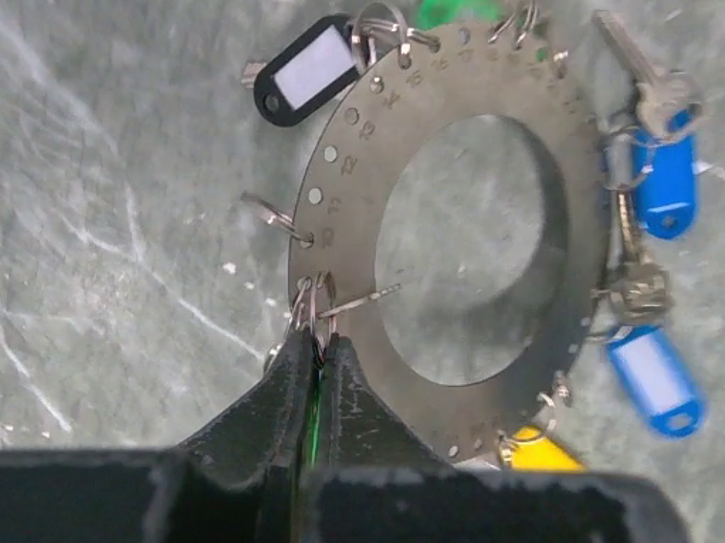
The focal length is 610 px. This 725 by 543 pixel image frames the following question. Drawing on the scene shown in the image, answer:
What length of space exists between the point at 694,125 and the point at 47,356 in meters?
0.266

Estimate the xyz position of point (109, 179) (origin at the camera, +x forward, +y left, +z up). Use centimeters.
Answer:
(23.0, 9.6, 3.5)

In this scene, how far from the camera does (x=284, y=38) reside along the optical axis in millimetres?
218

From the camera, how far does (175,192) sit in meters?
0.231

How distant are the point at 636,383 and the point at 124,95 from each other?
0.732 ft

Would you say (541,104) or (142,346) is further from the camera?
(142,346)

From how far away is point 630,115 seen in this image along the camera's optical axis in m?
0.224

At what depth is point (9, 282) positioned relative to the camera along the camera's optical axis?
241 millimetres

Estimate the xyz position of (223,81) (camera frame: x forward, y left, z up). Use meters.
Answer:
(0.221, 0.050, 0.069)

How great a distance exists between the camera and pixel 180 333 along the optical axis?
0.246 metres

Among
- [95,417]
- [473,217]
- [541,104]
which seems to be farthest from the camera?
[95,417]

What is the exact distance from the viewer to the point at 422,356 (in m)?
0.248

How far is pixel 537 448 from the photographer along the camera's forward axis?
25.1 centimetres

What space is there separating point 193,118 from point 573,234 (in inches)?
5.82

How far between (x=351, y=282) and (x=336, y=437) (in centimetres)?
11.3

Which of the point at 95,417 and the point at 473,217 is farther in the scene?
the point at 95,417

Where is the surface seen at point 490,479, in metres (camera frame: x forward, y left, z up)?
(0.034, -0.007, -0.012)

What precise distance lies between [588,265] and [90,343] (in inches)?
7.87

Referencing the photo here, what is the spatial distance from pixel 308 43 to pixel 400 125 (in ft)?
0.145

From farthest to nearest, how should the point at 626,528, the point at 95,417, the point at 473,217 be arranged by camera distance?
the point at 95,417, the point at 473,217, the point at 626,528

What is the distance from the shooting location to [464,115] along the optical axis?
20.4cm

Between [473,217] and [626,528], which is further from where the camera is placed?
[473,217]

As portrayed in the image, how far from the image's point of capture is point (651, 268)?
0.234m
